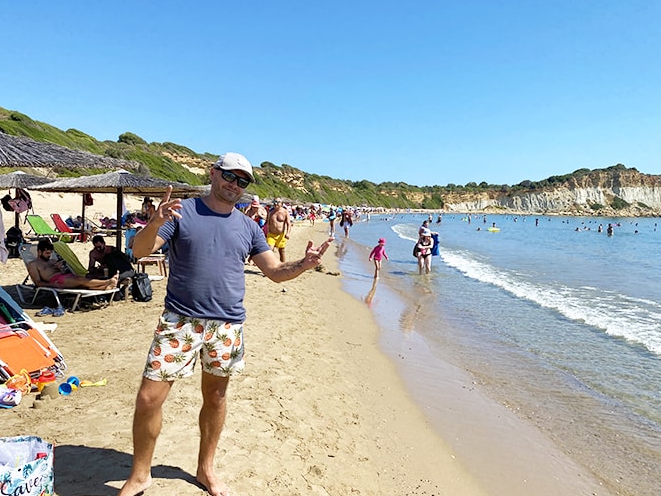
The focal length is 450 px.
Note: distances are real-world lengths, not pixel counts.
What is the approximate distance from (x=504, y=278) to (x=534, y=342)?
7.76 meters

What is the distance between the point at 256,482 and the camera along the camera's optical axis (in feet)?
9.42

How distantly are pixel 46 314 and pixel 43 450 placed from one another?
5.00m

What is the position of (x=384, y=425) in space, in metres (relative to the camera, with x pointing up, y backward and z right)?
(-1.68, -4.27, 0.51)

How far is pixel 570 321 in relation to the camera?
916 centimetres

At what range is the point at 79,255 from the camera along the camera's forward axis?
41.2 feet

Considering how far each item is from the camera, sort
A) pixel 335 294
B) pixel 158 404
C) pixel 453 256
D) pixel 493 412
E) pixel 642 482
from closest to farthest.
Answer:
1. pixel 158 404
2. pixel 642 482
3. pixel 493 412
4. pixel 335 294
5. pixel 453 256

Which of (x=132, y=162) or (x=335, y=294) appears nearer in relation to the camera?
(x=132, y=162)

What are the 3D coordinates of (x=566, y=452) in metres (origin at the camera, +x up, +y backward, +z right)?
(-1.88, -4.12, 2.17)

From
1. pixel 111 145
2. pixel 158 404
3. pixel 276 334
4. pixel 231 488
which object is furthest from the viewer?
pixel 111 145

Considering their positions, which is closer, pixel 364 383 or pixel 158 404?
pixel 158 404

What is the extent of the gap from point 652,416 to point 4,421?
625 centimetres

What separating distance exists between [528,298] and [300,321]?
688cm

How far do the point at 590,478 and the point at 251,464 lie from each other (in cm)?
282

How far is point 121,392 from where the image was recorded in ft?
13.3

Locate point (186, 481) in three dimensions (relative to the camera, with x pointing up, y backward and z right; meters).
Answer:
(-1.41, -2.73, -0.87)

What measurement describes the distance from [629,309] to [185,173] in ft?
172

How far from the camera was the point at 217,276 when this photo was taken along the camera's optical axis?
2.36 meters

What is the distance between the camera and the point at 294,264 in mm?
2634

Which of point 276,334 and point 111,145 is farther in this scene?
point 111,145

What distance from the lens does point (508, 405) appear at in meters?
5.08

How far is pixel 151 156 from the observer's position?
51905 millimetres

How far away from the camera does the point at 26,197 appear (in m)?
16.4
